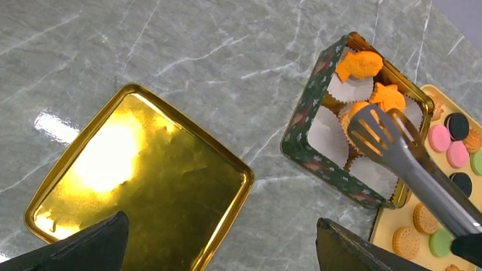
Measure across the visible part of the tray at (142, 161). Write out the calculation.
Actual size ≈ 18.3 cm
Opposite edges: (68, 148), (220, 241)
Size in pixels = sqrt((220 - 68)^2 + (241 - 148)^2) = 178 px
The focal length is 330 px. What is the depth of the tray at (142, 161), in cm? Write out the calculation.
Depth = focal length * actual size / size in pixels = 330 * 18.3 / 178 = 33.9 cm
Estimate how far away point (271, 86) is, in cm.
41.6
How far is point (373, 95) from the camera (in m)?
0.455
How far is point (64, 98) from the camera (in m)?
0.322
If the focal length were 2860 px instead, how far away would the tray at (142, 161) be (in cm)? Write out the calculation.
Depth = focal length * actual size / size in pixels = 2860 * 18.3 / 178 = 294.0 cm
